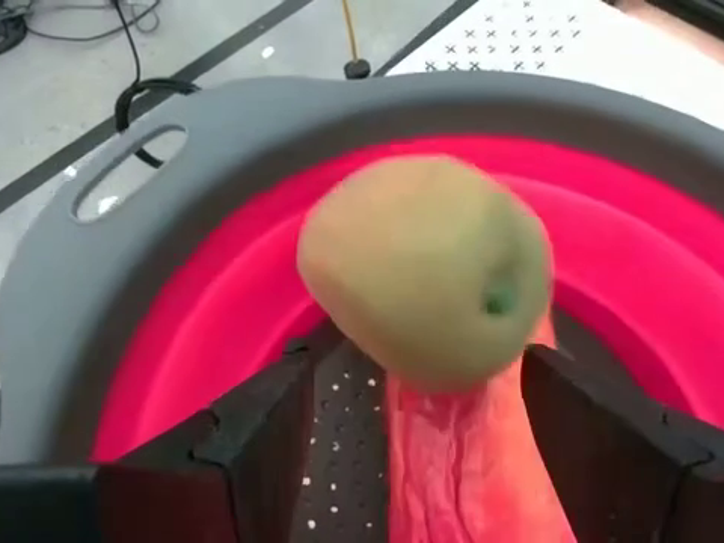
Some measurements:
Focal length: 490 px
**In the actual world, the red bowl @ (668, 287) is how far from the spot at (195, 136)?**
around 5.4 inches

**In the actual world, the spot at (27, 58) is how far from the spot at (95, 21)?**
around 10.1 inches

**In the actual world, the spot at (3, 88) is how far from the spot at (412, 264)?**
around 78.9 inches

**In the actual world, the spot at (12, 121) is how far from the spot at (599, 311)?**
around 74.1 inches

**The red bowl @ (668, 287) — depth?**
around 5.5 inches

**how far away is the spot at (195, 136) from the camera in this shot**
around 4.8 inches

